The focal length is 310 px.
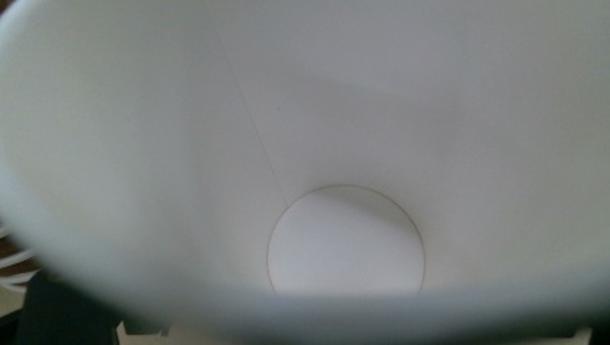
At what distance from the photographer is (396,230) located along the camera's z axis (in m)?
0.14

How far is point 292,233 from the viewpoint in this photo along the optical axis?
14.4 cm
